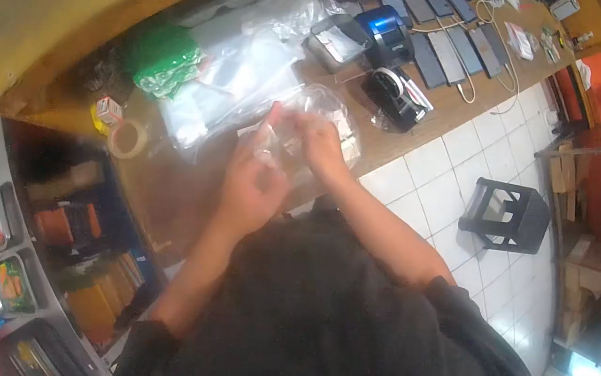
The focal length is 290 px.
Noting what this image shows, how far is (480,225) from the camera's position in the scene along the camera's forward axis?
1631 mm

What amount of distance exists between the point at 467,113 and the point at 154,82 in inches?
33.08

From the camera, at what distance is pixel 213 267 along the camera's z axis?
0.362 m

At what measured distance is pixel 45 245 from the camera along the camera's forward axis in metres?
0.951

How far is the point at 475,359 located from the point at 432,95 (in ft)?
2.149

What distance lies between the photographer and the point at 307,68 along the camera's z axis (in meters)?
0.672

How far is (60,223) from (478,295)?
2.712m

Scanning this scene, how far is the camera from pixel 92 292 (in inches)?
34.69

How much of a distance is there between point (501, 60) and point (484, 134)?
1.082 m

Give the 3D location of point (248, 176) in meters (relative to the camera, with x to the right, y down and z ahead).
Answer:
(-0.061, -0.013, 0.334)

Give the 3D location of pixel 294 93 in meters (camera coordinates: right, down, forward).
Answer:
(-0.013, -0.217, 0.641)

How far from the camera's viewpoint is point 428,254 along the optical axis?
394 millimetres

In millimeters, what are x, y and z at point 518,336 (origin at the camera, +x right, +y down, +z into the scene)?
(2234, 1479, 1966)

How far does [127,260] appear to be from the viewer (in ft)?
4.025

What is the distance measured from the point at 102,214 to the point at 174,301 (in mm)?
1339

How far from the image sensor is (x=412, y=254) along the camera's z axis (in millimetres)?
390

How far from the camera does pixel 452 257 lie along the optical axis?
5.670 feet

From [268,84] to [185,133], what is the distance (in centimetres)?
22.6

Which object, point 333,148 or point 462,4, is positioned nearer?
point 333,148
